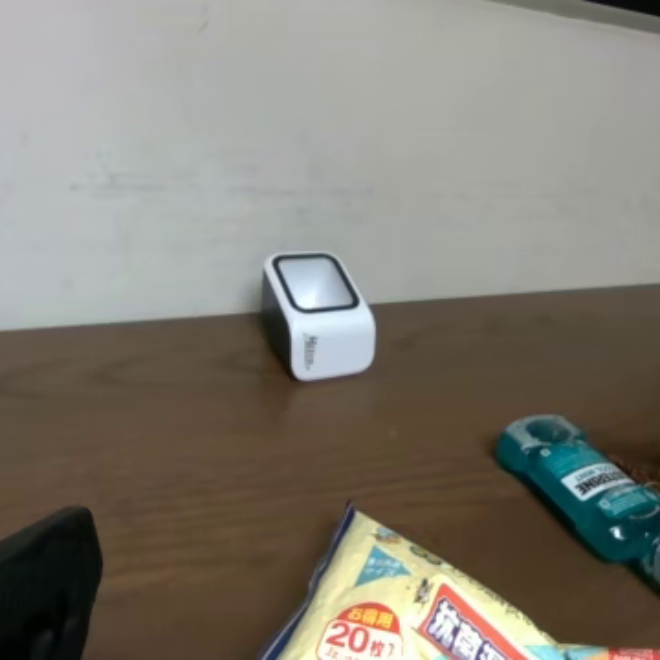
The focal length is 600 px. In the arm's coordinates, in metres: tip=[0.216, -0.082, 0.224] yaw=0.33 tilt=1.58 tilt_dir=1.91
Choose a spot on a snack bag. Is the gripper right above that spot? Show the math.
Snack bag: pixel (393, 605)
Where the gripper would land: below the image
Offset right in the image ≈ 0.033 m
Offset up in the image ≈ 0.134 m
Image right, in the arm's axes = (cos(yaw), sin(yaw)) = (cos(0.33), sin(0.33)) = (0.946, 0.324)
Image up, in the arm's axes = (-sin(yaw), cos(yaw)) = (-0.324, 0.946)
Move = offset right · image right + offset up · image up = 0.033 · (0.946, 0.324) + 0.134 · (-0.324, 0.946) = (-0.012, 0.137) m
Target = tip + move = (0.216, -0.082) + (-0.012, 0.137) = (0.204, 0.055) m
Length of the move = √((-0.012)² + 0.137²) = 0.138 m
Lined up (within 0.02 m)? 0.138 ≥ 0.02, so no
